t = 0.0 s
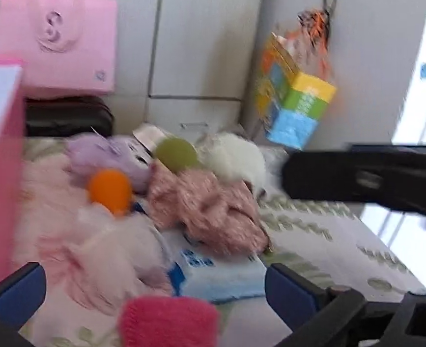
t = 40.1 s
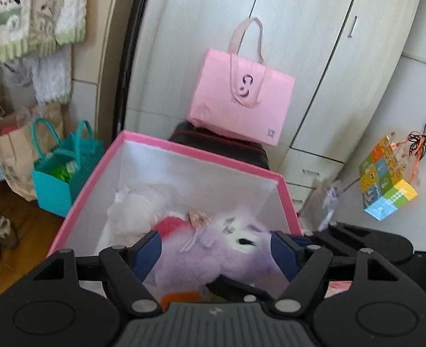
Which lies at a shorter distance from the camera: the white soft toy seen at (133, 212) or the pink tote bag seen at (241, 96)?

the white soft toy

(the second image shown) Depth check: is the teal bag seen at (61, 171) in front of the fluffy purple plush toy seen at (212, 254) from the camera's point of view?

no

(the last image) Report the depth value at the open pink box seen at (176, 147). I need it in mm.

278 mm

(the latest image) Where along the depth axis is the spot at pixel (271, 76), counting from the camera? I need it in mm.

771 mm

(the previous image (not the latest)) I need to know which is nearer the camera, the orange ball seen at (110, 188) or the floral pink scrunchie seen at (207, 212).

the floral pink scrunchie

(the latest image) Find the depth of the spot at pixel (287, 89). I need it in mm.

783 mm

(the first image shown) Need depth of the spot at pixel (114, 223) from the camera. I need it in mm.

246 mm

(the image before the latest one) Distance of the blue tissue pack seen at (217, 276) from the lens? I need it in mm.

256 mm

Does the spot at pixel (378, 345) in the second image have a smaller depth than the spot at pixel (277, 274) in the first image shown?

yes

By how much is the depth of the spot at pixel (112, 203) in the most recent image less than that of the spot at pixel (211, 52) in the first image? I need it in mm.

879 mm

